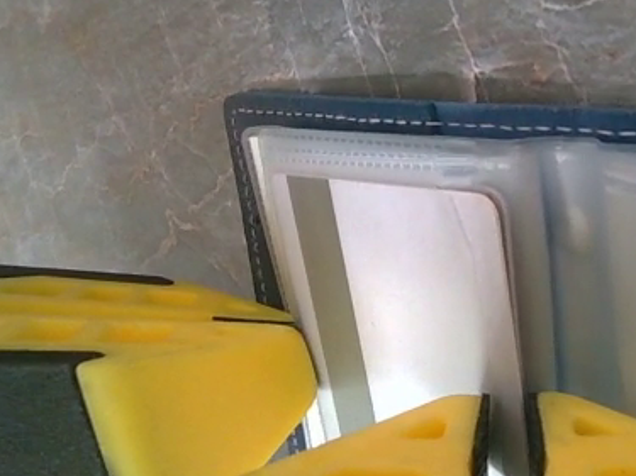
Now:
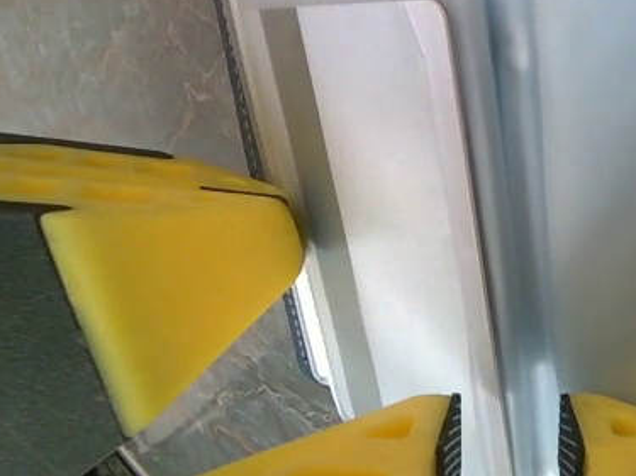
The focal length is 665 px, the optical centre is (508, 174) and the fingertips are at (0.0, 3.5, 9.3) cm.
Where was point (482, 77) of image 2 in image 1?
[537, 261]
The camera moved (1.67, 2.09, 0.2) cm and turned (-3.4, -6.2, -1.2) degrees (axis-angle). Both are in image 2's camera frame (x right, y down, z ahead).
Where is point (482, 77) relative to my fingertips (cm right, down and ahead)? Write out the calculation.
Same point in image 1: (537, 261)
Lens distortion: small
Without the rotation = (537, 261) rotated by (3.4, 6.2, 1.2) degrees = (608, 223)
Disparity in y = 223 − 77 = 146 px
Pixels from centre = 223 − 174 = 49 px
Depth = (focal length × move down − pixels from centre × move ahead) / disparity = (665 × 2.09 − 49 × 0.2) / 146 = (1389.85 − 9.8) / 146 = 1380.05 / 146 = 9.5 cm
Right of the camera = (x − centre x) × depth / focal length = (482 − 508) × 9.5 / 665 = -0.4 cm
Down from the camera = (y − centre y) × depth / focal length = (77 − 174) × 9.5 / 665 = -1.4 cm
Offset = (right, down, depth) − fingertips = (-0.4, -1.4, 9.5) − (0.0, 3.5, 9.3) = (-0.4, -4.9, 0.2) cm
Is that point where the fingertips would close? no
